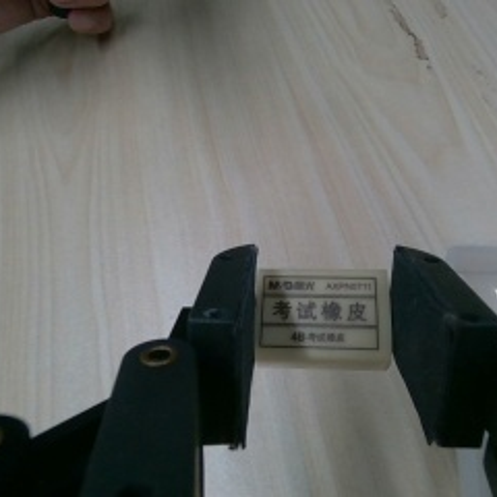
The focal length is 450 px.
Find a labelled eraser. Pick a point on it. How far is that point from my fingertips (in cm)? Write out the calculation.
Where the fingertips would meet: pixel (314, 274), depth ~ 11.2 cm
Labelled eraser: pixel (324, 326), depth ~ 9.8 cm
Ahead = object depth - fingertip depth = 9.8 - 11.2 = -1.4 cm
Right of the fingertips ~ 0.1 cm
Down from the fingertips ~ 1.0 cm
Distance = sqrt(ahead**2 + right**2 + down**2) = sqrt((-1.4)**2 + 0.1**2 + 1.0**2) = 1.7 cm
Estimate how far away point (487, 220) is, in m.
0.192
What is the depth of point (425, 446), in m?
0.153
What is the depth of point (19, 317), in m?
0.189
